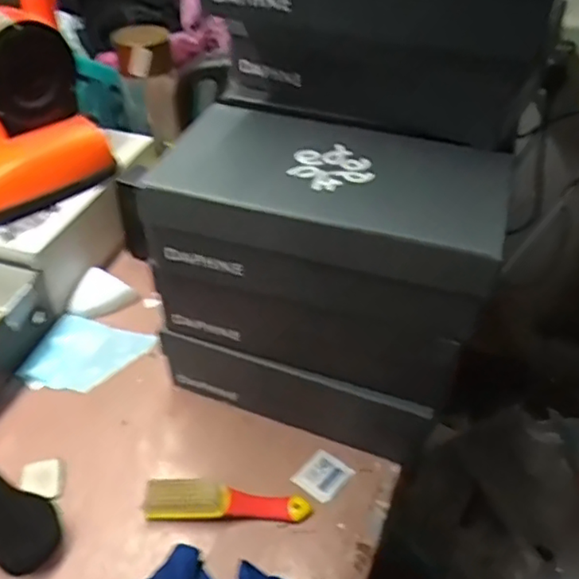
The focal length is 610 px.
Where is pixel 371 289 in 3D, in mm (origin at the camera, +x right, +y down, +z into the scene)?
(68, 0, 505)

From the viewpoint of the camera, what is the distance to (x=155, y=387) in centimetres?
71.2

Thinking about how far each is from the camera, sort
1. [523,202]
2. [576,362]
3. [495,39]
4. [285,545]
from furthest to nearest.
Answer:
[576,362], [523,202], [285,545], [495,39]

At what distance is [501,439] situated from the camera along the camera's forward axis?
3.262 feet

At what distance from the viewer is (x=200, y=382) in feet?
2.24

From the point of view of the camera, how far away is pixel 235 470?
2.096 feet

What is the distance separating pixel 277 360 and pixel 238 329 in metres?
0.05

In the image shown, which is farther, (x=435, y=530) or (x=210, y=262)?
(x=435, y=530)

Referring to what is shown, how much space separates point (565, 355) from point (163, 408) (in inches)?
26.08

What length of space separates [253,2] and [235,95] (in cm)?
13.1

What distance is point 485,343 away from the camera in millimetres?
1001

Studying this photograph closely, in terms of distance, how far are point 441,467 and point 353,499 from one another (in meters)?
0.43

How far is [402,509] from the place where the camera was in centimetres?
88.1

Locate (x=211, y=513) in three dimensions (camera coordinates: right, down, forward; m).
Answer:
(-0.073, 0.209, 0.572)

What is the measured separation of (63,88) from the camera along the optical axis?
0.76 meters

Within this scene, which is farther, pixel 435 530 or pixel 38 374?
pixel 435 530

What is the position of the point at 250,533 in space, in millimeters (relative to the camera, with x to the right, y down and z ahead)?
(-37, 230, 578)

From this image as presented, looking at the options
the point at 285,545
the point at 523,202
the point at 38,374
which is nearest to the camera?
the point at 285,545

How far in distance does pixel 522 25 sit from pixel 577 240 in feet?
2.08

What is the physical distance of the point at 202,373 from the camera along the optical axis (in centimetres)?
67.3

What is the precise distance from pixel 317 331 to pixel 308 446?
0.15m

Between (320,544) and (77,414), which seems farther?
(77,414)

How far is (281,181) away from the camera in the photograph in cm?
51.1
